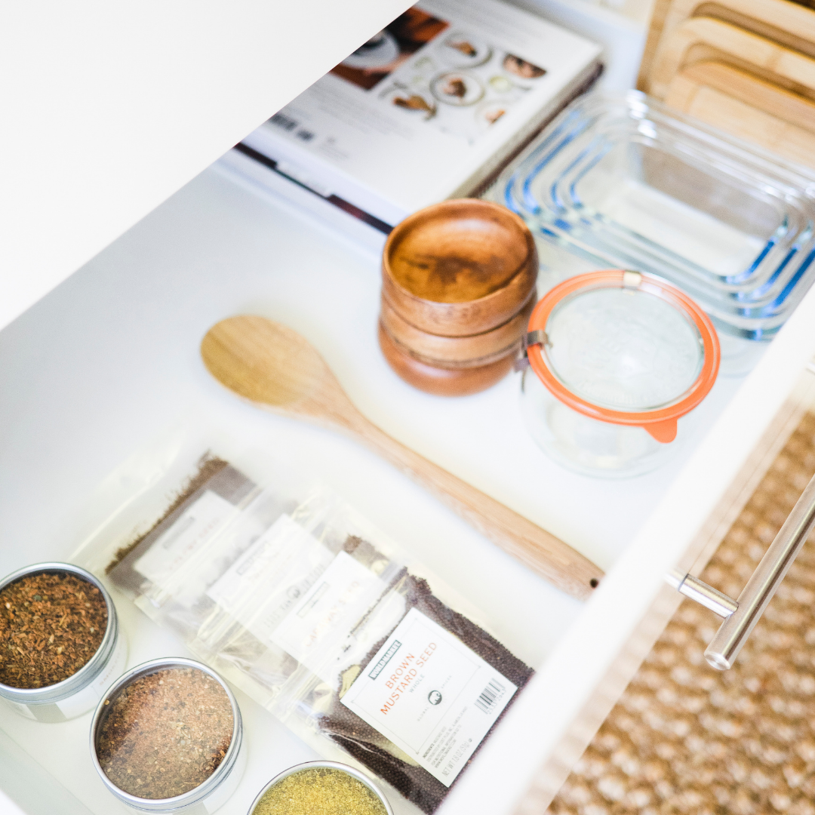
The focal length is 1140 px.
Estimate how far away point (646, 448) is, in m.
0.71
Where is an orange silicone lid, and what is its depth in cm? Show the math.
Pixel: (639, 419)
Endpoints: (541, 299), (704, 396)
Apparent size = √((704 - 541)² + (396 - 299)²) = 190 px
Real size ≈ 10.8 cm
Depth = focal length · real size / apparent size = 1140 · 10.8 / 190 = 64.8 cm
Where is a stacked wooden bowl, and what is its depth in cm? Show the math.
Pixel: (456, 296)
Endpoints: (435, 392), (477, 200)
Apparent size = √((477 - 435)² + (392 - 200)²) = 197 px
Real size ≈ 12.0 cm
Depth = focal length · real size / apparent size = 1140 · 12.0 / 197 = 69.4 cm
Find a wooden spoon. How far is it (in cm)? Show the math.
Pixel: (325, 404)
Endpoints: (211, 328), (592, 586)
Apparent size = √((592 - 211)² + (586 - 328)²) = 460 px
Real size ≈ 29.0 cm
Depth = focal length · real size / apparent size = 1140 · 29.0 / 460 = 71.9 cm
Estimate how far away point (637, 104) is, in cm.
82.9
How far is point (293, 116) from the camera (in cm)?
78.5
